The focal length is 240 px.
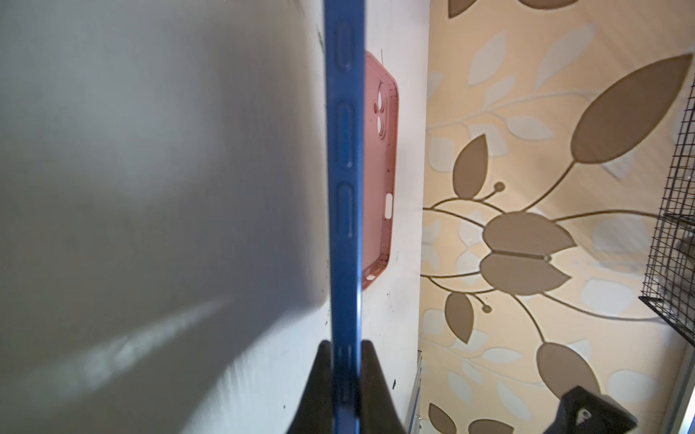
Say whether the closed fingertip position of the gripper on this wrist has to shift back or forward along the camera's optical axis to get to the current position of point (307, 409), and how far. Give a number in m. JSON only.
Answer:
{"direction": "back", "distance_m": 0.033}

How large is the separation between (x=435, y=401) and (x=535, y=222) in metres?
0.462

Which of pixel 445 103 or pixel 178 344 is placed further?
pixel 445 103

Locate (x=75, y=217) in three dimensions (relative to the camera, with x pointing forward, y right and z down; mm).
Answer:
(50, -56, 0)

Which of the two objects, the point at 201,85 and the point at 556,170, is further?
the point at 556,170

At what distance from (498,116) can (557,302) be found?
32.8 centimetres

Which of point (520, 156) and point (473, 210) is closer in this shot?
point (520, 156)

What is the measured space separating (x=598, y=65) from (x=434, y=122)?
0.229 metres

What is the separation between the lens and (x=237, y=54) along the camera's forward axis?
0.080 m

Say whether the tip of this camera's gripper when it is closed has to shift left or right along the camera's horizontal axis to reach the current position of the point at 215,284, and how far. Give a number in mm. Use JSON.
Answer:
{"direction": "left", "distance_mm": 42}

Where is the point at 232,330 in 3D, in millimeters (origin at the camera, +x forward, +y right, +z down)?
(87, -41, 38)

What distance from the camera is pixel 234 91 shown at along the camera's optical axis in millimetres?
80

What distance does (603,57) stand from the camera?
347 millimetres

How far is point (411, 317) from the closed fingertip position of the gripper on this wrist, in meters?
0.345

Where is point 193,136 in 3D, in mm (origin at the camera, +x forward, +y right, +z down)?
(69, -44, -22)

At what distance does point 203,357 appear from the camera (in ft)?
0.254

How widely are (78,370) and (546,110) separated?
539 mm

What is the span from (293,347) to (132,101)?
10.9 cm

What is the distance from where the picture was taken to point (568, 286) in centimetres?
42.3

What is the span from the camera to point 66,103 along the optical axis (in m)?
0.047

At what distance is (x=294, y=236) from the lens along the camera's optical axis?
11.4cm

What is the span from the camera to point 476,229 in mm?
468

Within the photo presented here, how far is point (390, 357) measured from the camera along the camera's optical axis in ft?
0.975

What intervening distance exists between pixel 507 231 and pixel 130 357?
0.522m

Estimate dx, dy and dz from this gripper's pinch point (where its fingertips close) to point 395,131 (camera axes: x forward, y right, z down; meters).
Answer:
(0.126, 0.045, -0.124)
